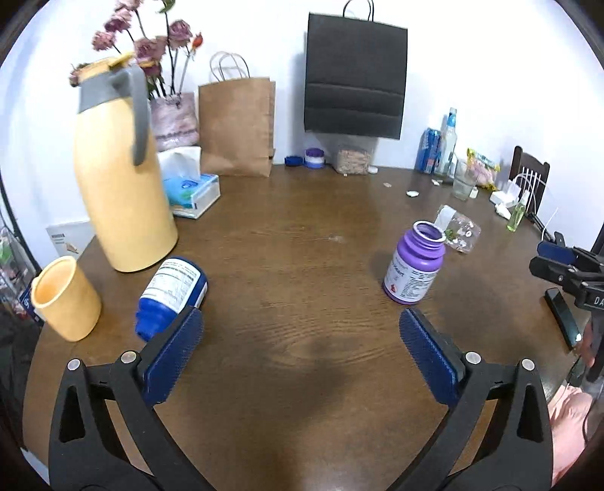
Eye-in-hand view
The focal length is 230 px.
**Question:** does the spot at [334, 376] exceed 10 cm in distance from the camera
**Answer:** Yes

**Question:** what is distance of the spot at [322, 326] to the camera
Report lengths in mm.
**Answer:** The estimated depth of the spot at [322, 326] from the camera is 247 mm.

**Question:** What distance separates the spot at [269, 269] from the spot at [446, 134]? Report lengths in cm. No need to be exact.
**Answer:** The spot at [446, 134] lies at a distance from the spot at [269, 269] of about 75 cm.

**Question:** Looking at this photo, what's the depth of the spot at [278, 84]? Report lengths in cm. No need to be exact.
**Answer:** The spot at [278, 84] is at a depth of 53 cm.

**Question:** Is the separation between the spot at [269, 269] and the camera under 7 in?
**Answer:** No

